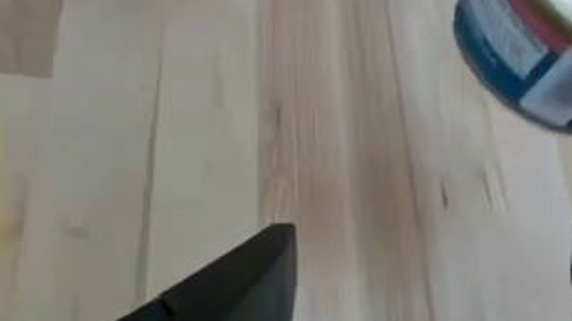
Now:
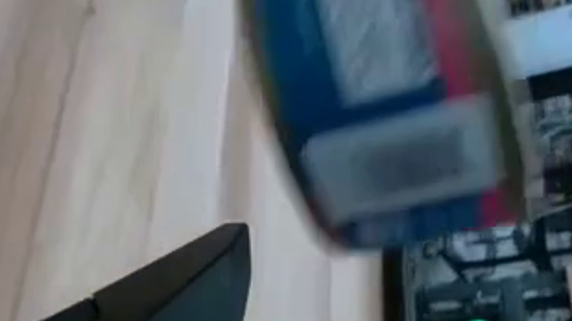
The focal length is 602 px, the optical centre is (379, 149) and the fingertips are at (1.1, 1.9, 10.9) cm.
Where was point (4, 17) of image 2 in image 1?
[338, 14]
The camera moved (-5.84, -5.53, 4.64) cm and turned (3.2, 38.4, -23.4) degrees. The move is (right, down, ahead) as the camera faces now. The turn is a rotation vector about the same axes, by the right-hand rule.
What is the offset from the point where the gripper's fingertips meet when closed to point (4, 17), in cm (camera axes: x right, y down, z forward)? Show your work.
Same point in image 1: (338, 14)
Lens distortion: small
Corrected for the turn = (338, 14) rotated by (-3.2, -38.4, 23.4) degrees = (-68, -90)
Shift in y = -90 - 17 = -107 px
Pixels from centre = -90 - 149 = -239 px
Depth = (focal length × move down - pixels from centre × move ahead) / shift = (602 × (-5.53) - (-239) × 4.64) / (-107) = (-3329.06 - (-1108.96)) / (-107) = -2220.1 / (-107) = 20.7 cm
Right of the camera = (x - centre x) × depth / focal length = (4 - 379) × 20.7 / 602 = -12.9 cm
Down from the camera = (y - centre y) × depth / focal length = (17 - 149) × 20.7 / 602 = -4.5 cm
From the fingertips = (right, down, depth) - fingertips = (-12.9, -4.5, 20.7) - (1.1, 1.9, 10.9) = (-14.0, -6.4, 9.8) cm
Between the fingers? no
